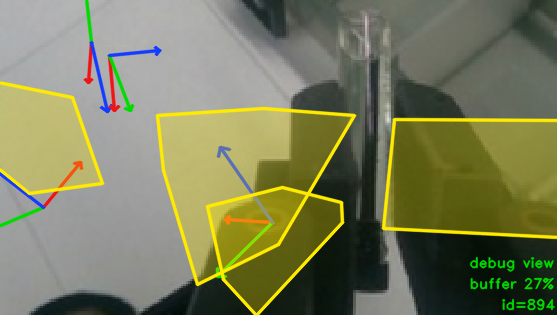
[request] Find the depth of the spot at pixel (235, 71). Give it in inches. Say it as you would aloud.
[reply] Eight inches.
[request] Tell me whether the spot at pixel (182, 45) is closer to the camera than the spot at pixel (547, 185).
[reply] No.
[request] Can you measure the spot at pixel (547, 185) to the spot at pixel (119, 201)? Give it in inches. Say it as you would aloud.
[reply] Five inches.
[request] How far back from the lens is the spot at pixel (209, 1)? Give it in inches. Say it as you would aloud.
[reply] Eight inches.
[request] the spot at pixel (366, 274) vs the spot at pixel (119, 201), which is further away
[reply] The spot at pixel (119, 201).
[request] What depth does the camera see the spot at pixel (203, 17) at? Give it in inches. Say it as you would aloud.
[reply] Eight inches.
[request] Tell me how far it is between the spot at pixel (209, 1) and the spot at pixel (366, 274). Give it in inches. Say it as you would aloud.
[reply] Six inches.
